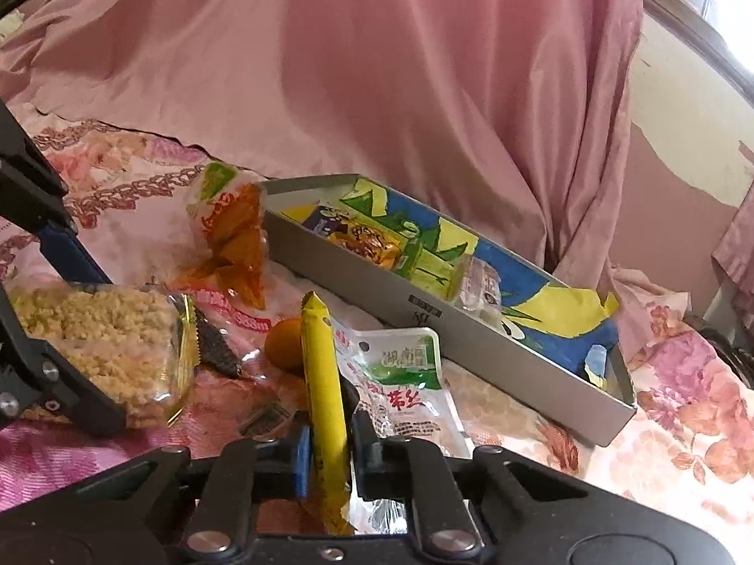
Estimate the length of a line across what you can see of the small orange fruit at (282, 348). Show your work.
Physical size ≈ 2.7 cm
Edges: (282, 320), (283, 369)
Apparent size = √((283 − 282)² + (369 − 320)²) = 49 px
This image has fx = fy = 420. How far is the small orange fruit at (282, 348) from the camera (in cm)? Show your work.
Depth = focal length × physical size / apparent size = 420 × 2.7 / 49 = 23.1 cm
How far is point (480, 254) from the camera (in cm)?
45.9
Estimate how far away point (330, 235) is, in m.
0.365
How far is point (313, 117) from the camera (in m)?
0.536
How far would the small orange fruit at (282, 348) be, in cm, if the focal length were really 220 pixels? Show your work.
Depth = focal length × physical size / apparent size = 220 × 2.7 / 49 = 12.1 cm
